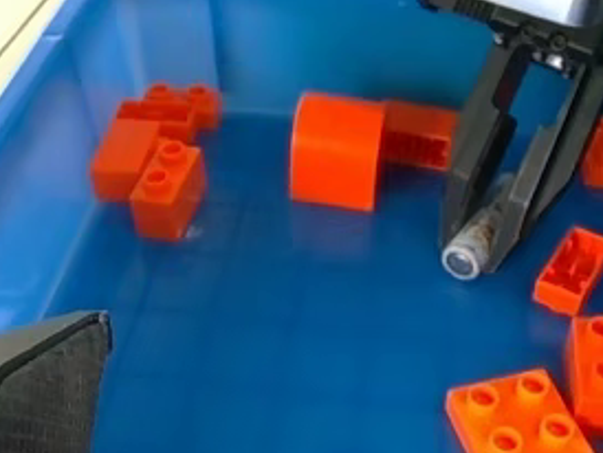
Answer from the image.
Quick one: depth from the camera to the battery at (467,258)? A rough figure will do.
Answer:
roughly 27 cm
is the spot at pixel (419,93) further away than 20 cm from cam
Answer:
yes
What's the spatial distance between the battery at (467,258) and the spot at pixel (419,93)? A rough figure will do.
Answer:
roughly 9 cm
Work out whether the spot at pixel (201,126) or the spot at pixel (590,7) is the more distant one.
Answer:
the spot at pixel (201,126)
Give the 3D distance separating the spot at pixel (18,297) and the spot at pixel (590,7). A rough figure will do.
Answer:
roughly 17 cm
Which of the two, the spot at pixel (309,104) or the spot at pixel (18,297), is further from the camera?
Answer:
the spot at pixel (309,104)
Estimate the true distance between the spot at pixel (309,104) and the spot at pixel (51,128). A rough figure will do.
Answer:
roughly 8 cm
